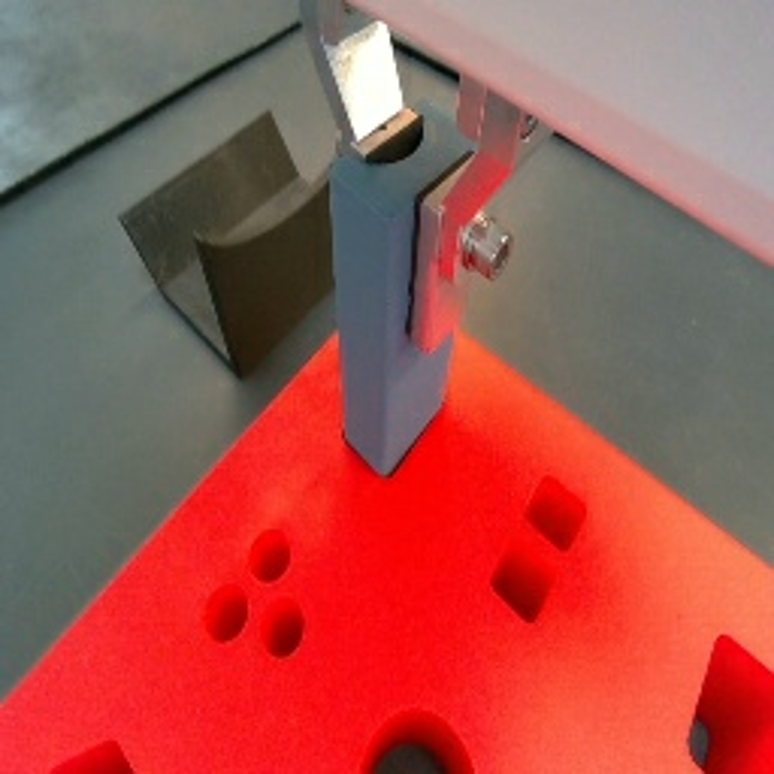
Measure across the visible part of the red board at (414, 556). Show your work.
Physical size ~ 22.0 cm
Endpoints: (137, 556), (754, 556)
Apparent size = 754 - 137 = 617 px
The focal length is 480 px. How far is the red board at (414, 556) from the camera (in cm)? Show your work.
Distance from the camera = focal length * physical size / apparent size = 480 * 22.0 / 617 = 17.1 cm
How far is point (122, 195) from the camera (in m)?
0.35
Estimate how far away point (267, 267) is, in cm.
24.9
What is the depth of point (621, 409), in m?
0.26
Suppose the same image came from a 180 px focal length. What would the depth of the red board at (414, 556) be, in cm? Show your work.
Distance from the camera = focal length * physical size / apparent size = 180 * 22.0 / 617 = 6.4 cm
